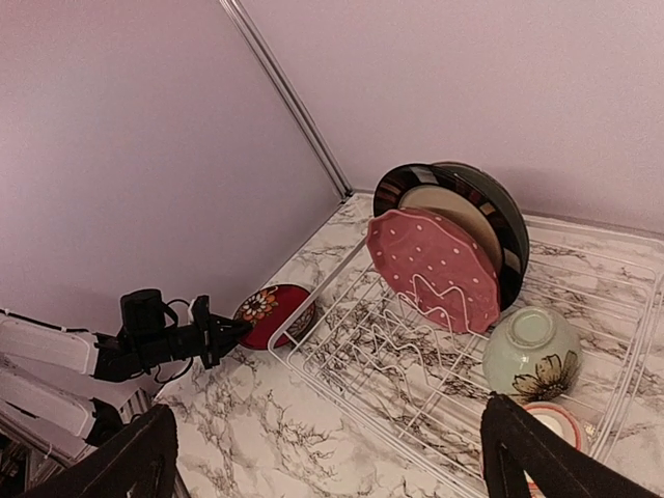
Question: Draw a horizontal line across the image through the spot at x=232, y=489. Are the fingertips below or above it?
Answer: Above

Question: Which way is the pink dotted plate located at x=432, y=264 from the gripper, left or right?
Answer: Right

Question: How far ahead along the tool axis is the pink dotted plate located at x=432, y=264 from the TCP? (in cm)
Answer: 30 cm

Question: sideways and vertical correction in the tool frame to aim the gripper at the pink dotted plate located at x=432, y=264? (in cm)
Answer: 13 cm right / 11 cm down

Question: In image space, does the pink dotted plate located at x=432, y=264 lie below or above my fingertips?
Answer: Above

